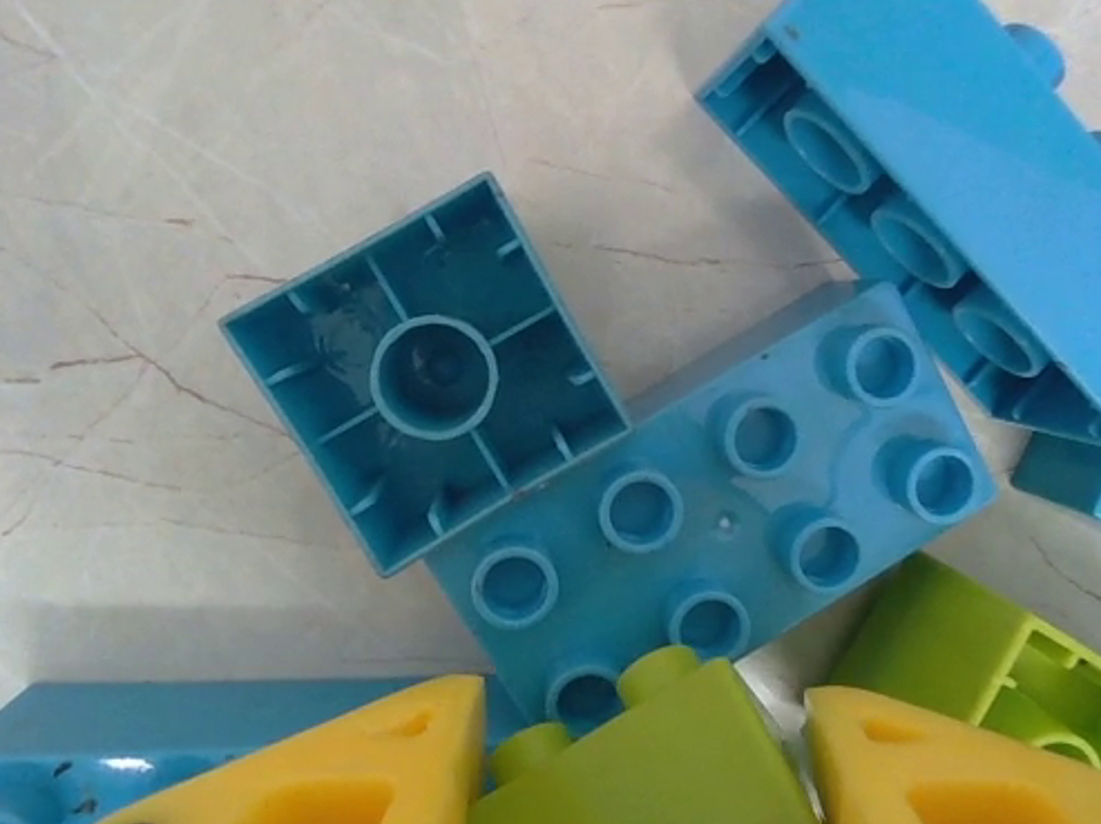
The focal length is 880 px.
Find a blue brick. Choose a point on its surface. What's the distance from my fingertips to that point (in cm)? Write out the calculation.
Where the fingertips would meet: pixel (651, 732), depth ≈ 9.3 cm
Blue brick: pixel (425, 365), depth ≈ 9.8 cm
Forward = object depth - fingertip depth = 9.8 - 9.3 = 0.5 cm
Right of the fingertips ≈ -2.5 cm
Down from the fingertips ≈ -3.9 cm
Total distance = √(forward² + right² + down²) = √(0.5² + (-2.5)² + (-3.9)²) = 4.7 cm
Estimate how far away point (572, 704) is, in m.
0.100
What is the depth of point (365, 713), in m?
0.082
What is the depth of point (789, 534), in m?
0.101
